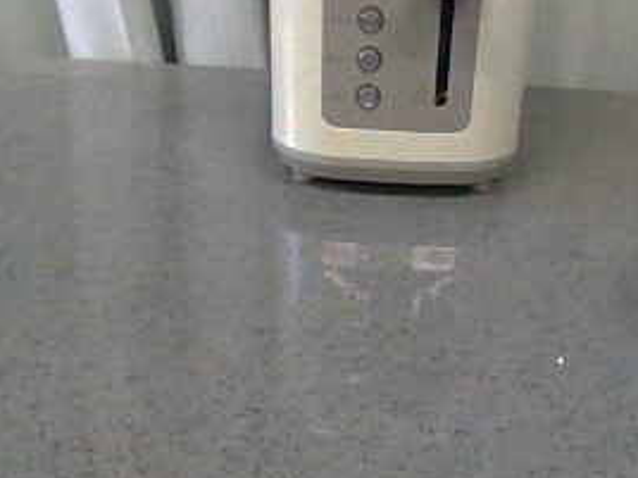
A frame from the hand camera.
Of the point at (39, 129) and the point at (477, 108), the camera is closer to the point at (477, 108).
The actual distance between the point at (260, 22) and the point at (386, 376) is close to 47.8 cm.
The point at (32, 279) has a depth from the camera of 49.0 cm.
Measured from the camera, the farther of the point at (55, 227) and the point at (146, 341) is the point at (55, 227).
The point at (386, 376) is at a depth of 40.7 cm.
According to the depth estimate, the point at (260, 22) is 81.6 cm from the camera.
